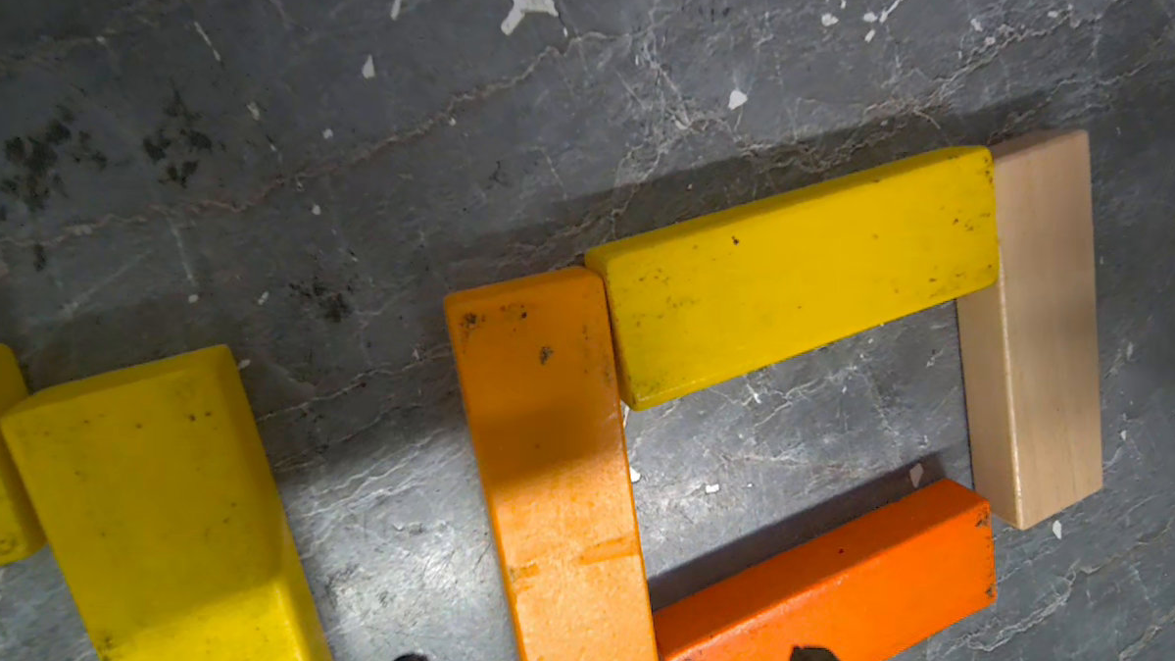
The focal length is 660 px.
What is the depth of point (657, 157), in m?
0.134
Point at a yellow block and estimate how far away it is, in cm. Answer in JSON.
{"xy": [754, 284], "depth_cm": 12.9}
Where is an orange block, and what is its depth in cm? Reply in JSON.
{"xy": [864, 590], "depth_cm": 15.4}
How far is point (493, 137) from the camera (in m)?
0.123
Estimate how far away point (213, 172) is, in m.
0.110
